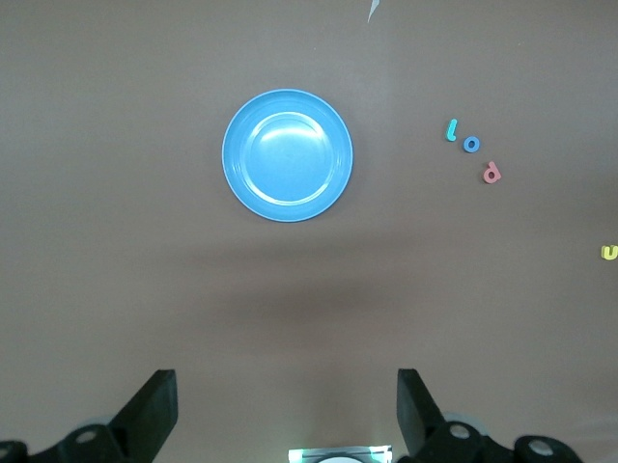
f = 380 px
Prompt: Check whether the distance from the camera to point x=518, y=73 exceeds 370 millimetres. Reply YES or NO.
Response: YES.

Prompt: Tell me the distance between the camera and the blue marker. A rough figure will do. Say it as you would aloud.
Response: No blue marker in view.

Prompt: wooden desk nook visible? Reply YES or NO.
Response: NO.

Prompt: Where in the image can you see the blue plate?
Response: x=288, y=154

